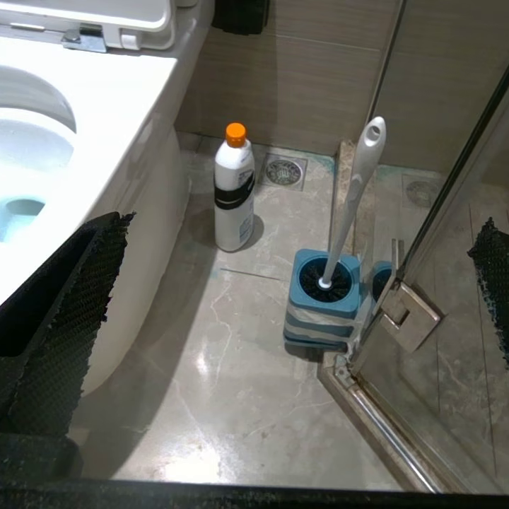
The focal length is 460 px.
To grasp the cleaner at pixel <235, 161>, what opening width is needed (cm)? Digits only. 6.8
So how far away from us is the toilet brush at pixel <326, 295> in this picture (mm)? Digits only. 659
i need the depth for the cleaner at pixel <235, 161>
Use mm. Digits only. 721
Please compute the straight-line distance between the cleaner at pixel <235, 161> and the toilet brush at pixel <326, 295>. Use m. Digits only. 0.255
